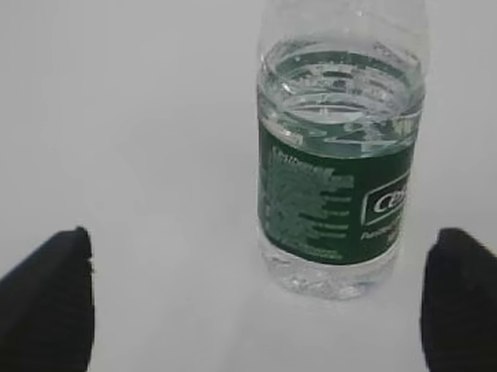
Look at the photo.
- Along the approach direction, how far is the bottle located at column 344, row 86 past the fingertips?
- roughly 114 millimetres
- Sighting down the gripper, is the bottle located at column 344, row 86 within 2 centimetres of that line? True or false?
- false
